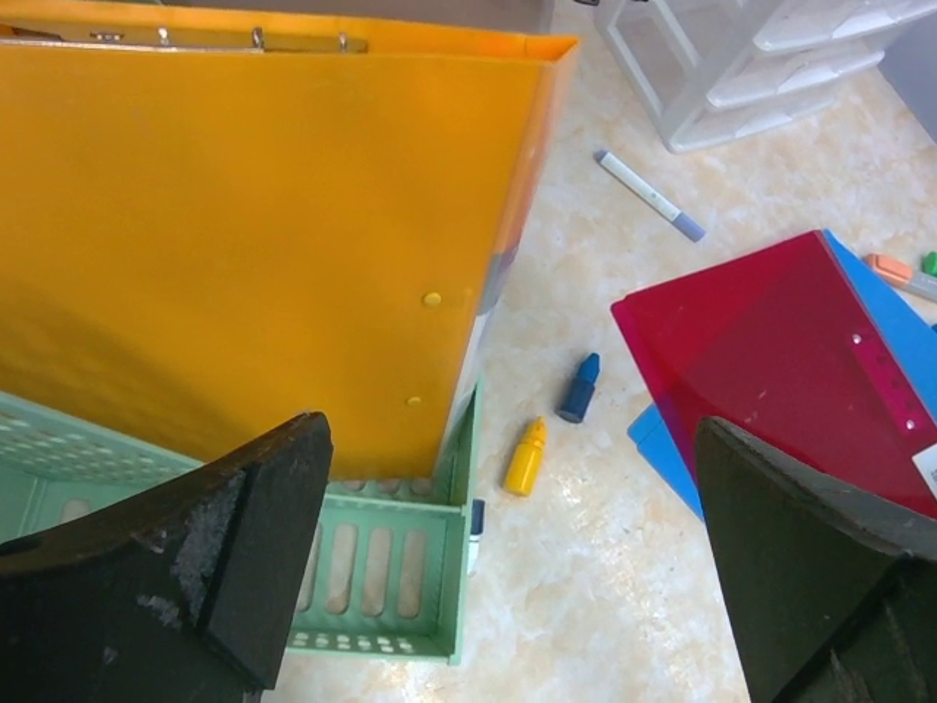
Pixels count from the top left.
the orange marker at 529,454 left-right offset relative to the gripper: right: 0.016 m
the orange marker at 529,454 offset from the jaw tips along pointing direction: 0.161 m
